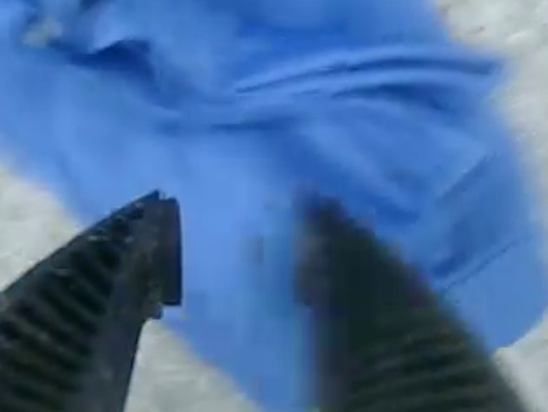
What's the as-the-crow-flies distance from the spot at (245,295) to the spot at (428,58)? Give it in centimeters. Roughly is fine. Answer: 7
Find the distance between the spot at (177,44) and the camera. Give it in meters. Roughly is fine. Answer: 0.17
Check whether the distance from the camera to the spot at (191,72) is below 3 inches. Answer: no
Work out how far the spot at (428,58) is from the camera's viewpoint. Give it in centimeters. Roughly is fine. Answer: 18
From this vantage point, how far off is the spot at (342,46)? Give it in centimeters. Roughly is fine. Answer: 17
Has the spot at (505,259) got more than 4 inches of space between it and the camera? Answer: yes
